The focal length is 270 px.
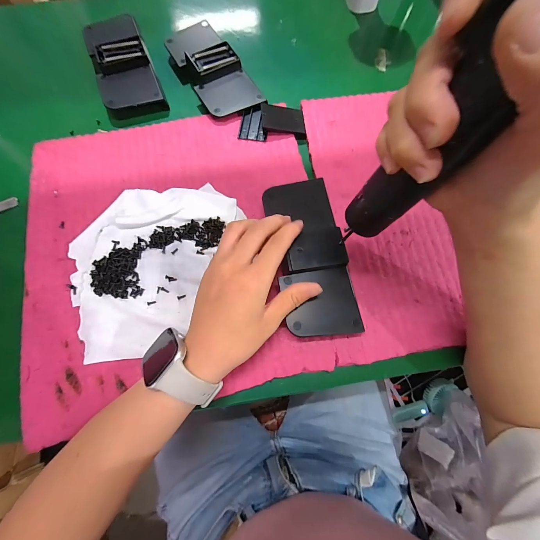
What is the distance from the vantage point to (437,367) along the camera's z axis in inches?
10.60

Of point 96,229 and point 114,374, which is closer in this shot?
point 114,374

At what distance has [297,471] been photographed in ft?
1.164

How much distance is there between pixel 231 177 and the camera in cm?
31.7

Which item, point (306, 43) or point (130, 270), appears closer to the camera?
point (130, 270)

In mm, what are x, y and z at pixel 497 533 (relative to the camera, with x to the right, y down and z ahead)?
(149, 173, 177)

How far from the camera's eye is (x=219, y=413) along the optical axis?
46.7 cm

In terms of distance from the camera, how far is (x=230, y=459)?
1.387 ft

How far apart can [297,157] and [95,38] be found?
1.004ft

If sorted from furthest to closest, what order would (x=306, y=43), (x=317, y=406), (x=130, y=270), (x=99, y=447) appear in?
(x=317, y=406), (x=306, y=43), (x=130, y=270), (x=99, y=447)

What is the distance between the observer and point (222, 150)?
1.075ft

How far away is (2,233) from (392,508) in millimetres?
579

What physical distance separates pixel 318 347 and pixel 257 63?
39.8 centimetres

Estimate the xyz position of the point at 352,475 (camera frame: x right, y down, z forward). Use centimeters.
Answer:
(10.8, 27.0, 35.5)

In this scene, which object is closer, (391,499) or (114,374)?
(114,374)

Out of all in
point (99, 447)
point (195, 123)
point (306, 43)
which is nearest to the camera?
point (99, 447)

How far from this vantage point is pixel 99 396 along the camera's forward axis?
248 mm

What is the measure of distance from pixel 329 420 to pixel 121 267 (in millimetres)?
389

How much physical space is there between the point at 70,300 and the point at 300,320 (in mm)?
228

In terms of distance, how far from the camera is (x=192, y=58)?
0.339 metres

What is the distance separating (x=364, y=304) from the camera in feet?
0.910

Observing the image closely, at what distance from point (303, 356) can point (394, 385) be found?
0.744 metres

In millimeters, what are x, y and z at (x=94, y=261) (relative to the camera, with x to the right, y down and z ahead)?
(-180, -9, 277)
